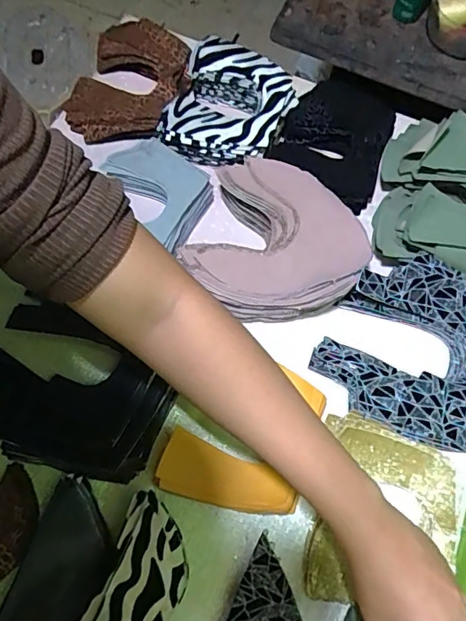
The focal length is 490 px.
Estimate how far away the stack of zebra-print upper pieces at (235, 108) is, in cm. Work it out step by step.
Endpoints: (255, 51), (199, 164)
Physical size ≈ 15.7 cm
Size in the image = √((255 − 199)² + (164 − 51)²) = 126 px
Distance = focal length × physical size ÷ size in the image = 490 × 15.7 ÷ 126 = 61.1 cm
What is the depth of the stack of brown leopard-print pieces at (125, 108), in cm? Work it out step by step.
Endpoints: (153, 22), (87, 144)
Physical size ≈ 18.2 cm
Size in the image = √((153 − 87)² + (144 − 22)²) = 139 px
Distance = focal length × physical size ÷ size in the image = 490 × 18.2 ÷ 139 = 64.2 cm
